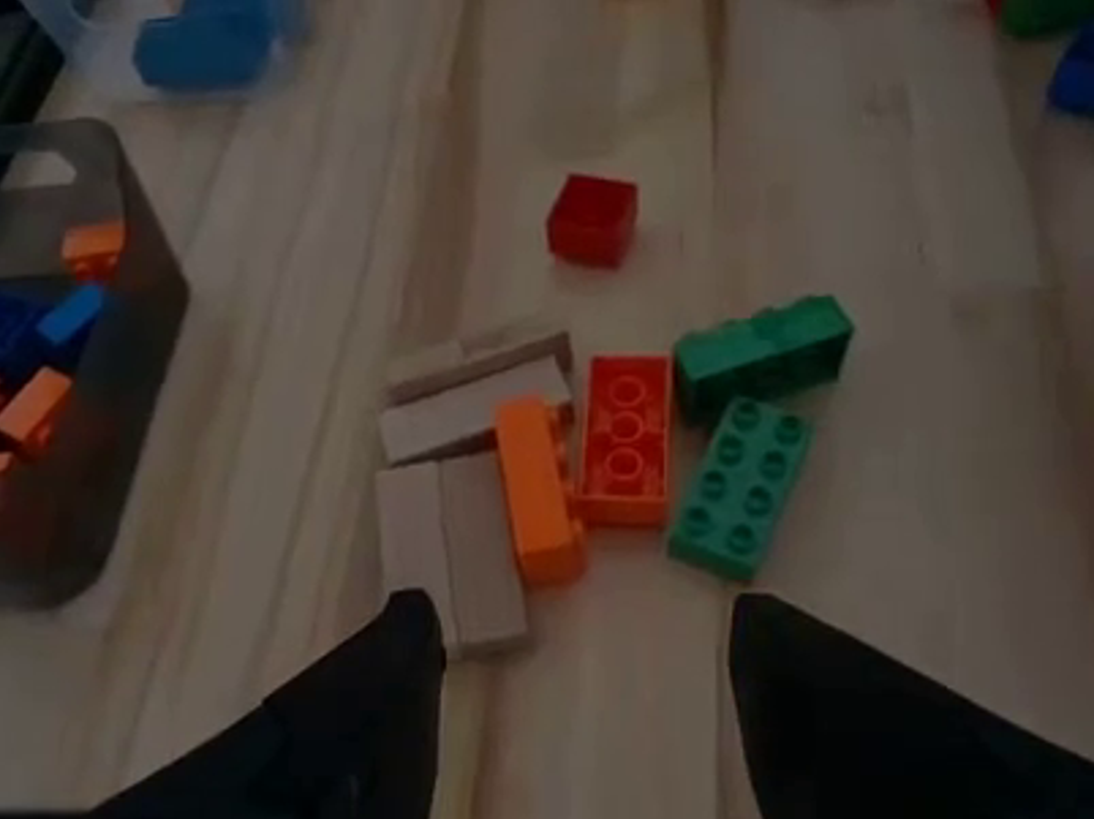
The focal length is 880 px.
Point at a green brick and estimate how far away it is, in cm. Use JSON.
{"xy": [738, 493], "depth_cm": 31.0}
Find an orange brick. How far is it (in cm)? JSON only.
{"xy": [526, 425], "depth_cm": 32.3}
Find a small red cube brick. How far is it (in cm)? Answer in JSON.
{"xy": [594, 213], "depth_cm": 37.9}
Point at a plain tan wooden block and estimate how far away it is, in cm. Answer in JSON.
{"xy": [491, 605], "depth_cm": 30.9}
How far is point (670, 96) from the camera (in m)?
0.444
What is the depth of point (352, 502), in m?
0.355
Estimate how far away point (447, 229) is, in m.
0.421
